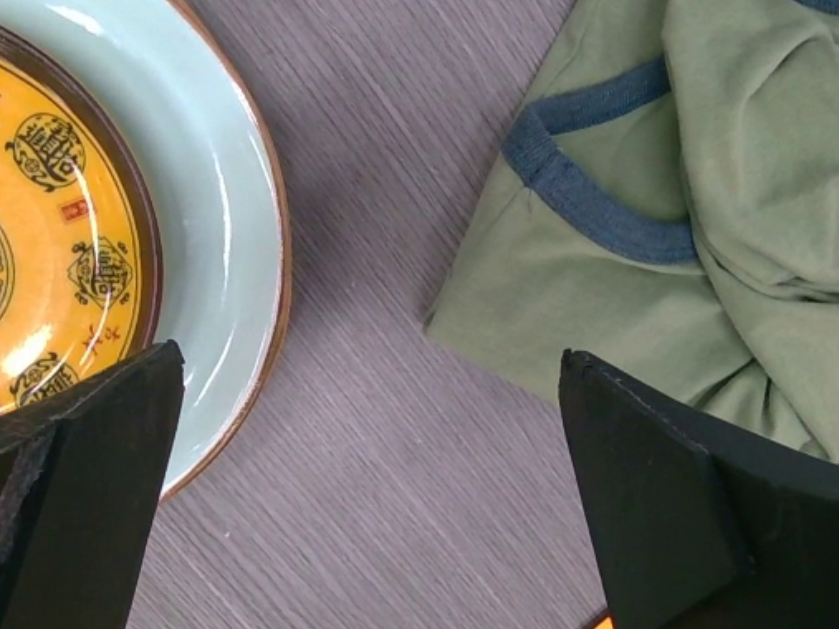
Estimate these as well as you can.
[INFO] L/R offset from the gripper to the yellow plate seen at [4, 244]: 11.4 centimeters left
[INFO] jaw tips to the yellow plate forward along the gripper's pointing direction: 5.5 centimeters
